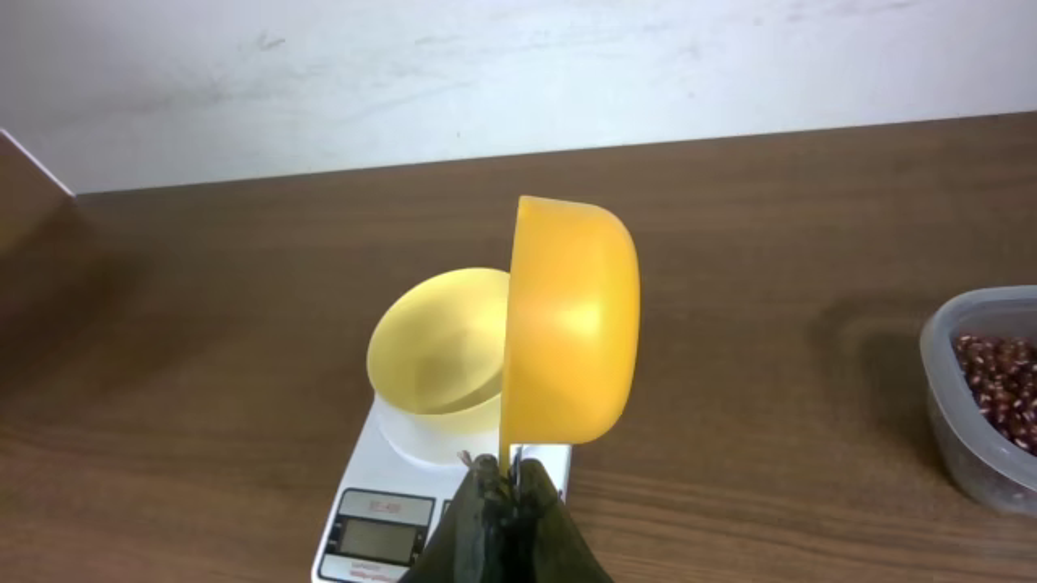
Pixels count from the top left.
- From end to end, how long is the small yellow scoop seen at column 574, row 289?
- 45 millimeters.
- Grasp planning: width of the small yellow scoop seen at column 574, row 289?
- 24 millimeters.
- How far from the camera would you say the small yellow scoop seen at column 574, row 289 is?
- 92 millimeters.
